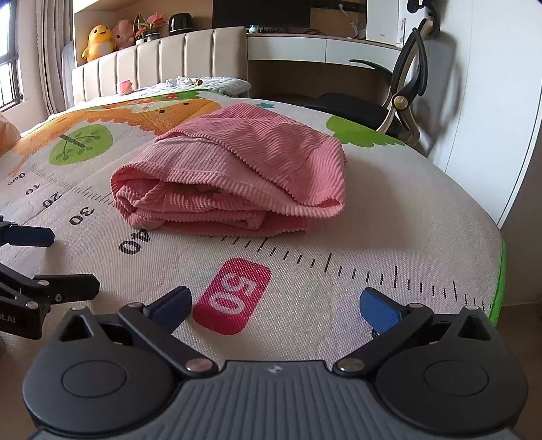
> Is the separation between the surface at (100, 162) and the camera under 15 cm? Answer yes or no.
no
